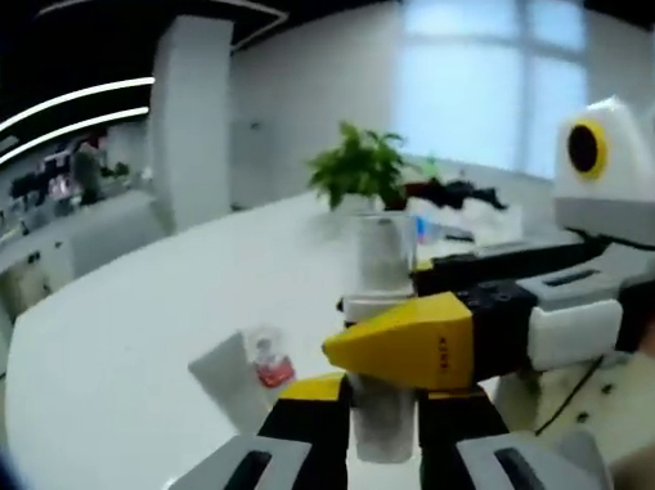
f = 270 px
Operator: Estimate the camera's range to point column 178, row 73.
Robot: The range from the camera to point column 178, row 73 is 193.3 cm.
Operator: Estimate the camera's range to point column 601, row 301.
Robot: The range from the camera to point column 601, row 301 is 4.8 cm.
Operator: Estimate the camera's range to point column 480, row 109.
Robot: The range from the camera to point column 480, row 109 is 166.5 cm.
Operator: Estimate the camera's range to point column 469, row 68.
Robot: The range from the camera to point column 469, row 68 is 159.2 cm.
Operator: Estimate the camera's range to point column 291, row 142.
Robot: The range from the camera to point column 291, row 142 is 276.1 cm.
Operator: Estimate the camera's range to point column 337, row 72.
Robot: The range from the camera to point column 337, row 72 is 223.7 cm.
